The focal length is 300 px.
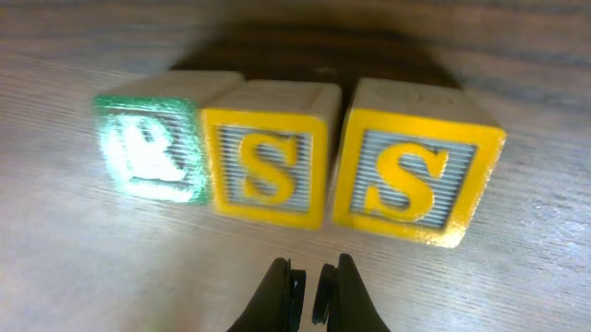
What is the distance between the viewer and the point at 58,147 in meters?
0.130

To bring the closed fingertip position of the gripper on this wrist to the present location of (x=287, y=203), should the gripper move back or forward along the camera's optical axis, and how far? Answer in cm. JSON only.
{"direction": "back", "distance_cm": 2.0}

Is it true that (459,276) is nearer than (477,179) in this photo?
No

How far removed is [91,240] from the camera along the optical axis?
15.7 cm

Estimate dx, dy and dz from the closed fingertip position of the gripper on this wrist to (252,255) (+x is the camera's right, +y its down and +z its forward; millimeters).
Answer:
(-18, 5, 37)

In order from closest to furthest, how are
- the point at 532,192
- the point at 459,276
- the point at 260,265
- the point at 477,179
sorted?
the point at 477,179 → the point at 532,192 → the point at 459,276 → the point at 260,265

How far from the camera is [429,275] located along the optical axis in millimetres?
113

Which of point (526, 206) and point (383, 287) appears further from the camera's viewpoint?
point (383, 287)

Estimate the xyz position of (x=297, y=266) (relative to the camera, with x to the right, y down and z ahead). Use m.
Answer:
(0.002, 0.044, 0.129)

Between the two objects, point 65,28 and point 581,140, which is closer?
point 581,140

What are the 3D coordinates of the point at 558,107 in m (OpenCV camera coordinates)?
(0.069, -0.015, 0.077)

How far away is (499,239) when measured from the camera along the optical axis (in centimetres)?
9.9

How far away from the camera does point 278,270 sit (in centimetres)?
7.4

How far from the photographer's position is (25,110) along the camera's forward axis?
0.124 metres

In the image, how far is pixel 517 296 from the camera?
0.108m

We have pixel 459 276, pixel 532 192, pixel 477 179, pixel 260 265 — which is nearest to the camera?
pixel 477 179

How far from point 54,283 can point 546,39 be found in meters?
0.266

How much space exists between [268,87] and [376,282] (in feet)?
0.293

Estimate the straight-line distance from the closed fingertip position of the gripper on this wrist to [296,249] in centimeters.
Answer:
2.9

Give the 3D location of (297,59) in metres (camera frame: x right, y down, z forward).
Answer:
(0.001, -0.031, 0.087)

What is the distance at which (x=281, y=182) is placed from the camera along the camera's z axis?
72 millimetres

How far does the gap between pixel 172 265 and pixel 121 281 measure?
4.5cm

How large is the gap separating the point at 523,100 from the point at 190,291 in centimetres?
16.2

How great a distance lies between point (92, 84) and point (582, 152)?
0.157 meters

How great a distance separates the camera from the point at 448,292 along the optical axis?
115 millimetres

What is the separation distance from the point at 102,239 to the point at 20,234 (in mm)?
62

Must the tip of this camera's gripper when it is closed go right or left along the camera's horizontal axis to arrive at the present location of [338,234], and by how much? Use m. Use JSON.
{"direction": "right", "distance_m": 0.018}
